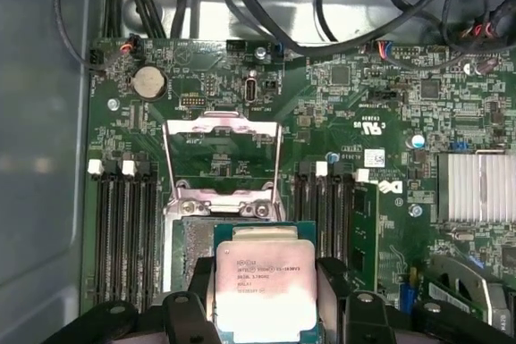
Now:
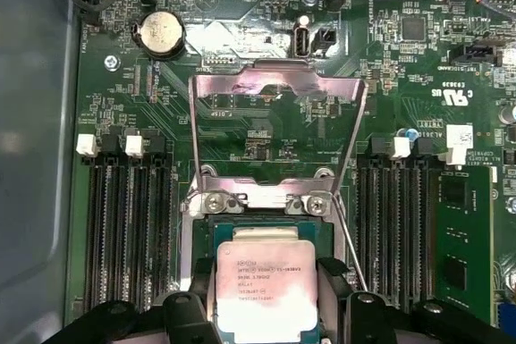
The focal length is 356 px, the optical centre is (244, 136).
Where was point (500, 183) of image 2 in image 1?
[405, 193]
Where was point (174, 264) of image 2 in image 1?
[159, 252]
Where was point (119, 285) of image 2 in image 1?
[119, 266]
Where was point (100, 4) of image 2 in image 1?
[104, 63]
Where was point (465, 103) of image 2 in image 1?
[379, 132]
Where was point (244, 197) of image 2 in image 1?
[209, 204]
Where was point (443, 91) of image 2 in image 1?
[362, 123]
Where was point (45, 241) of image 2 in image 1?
[66, 235]
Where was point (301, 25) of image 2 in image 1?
[251, 77]
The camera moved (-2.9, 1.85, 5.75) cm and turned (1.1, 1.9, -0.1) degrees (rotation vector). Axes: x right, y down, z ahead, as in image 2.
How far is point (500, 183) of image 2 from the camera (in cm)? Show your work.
Match in image 1: (405, 193)
Lens distortion: small
With the camera's turn undone = (405, 193) rotated by (-1.1, -1.9, 0.1) degrees = (391, 199)
Shift in x = 391 - 500 = -109 px
Pixels from centre = 391 - 244 = 147 px
Depth = (focal length × move right - pixels from centre × move ahead) / shift = (356 × (-2.9) - 147 × 5.75) / (-109) = (-1032.4 - 845.25) / (-109) = -1877.65 / (-109) = 17.2 cm
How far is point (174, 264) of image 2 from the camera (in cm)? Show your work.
Match in image 1: (159, 252)
Lens distortion: small
With the camera's turn undone = (159, 252) rotated by (-1.1, -1.9, 0.1) degrees = (146, 260)
Shift in x = 146 - 174 = -28 px
Pixels from centre = 146 - 244 = -98 px
Depth = (focal length × move right - pixels from centre × move ahead) / shift = (356 × (-2.9) - (-98) × 5.75) / (-28) = (-1032.4 - (-563.5)) / (-28) = -468.9 / (-28) = 16.7 cm
